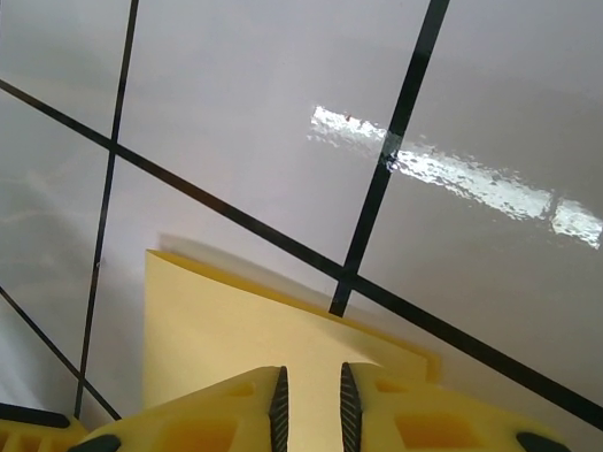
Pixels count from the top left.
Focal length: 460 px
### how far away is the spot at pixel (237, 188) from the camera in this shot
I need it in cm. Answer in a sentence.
In this image, the depth of the spot at pixel (237, 188) is roughly 12.5 centimetres.

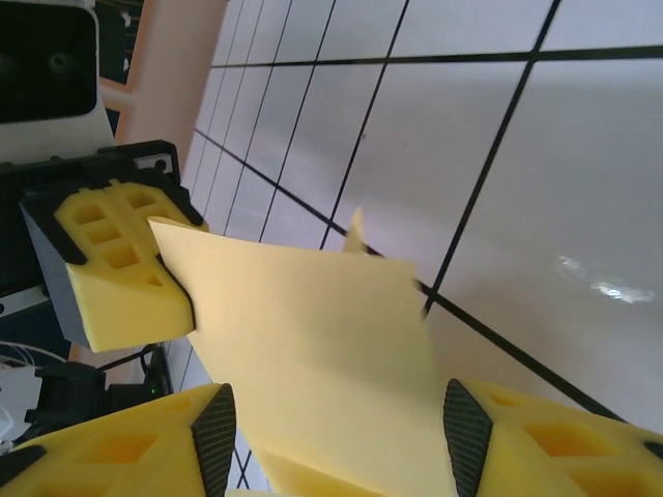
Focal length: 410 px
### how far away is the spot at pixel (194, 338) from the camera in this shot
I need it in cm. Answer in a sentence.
In this image, the depth of the spot at pixel (194, 338) is roughly 14.2 centimetres.

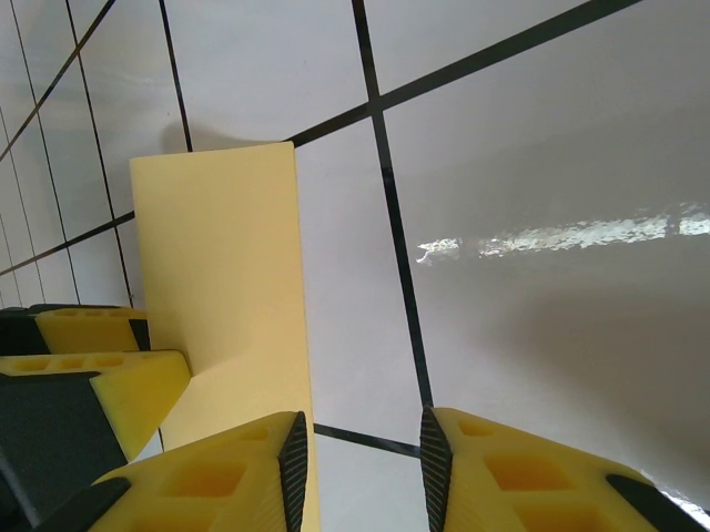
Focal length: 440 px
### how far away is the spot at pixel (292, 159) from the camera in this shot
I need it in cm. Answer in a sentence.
In this image, the depth of the spot at pixel (292, 159) is roughly 14.4 centimetres.

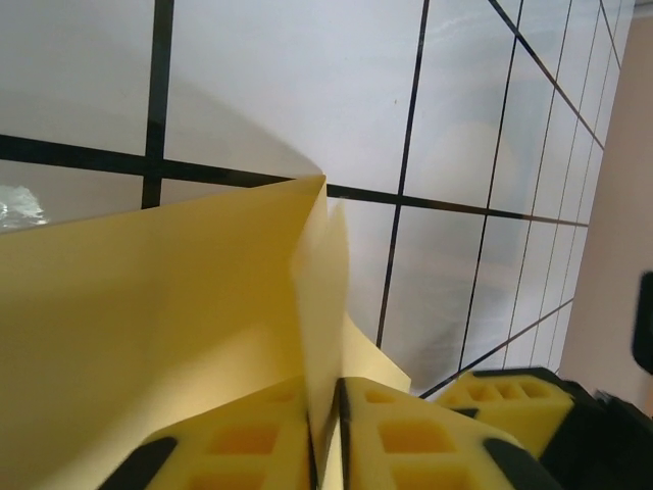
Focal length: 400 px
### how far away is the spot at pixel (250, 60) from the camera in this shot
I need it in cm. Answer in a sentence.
In this image, the depth of the spot at pixel (250, 60) is roughly 9.7 centimetres.

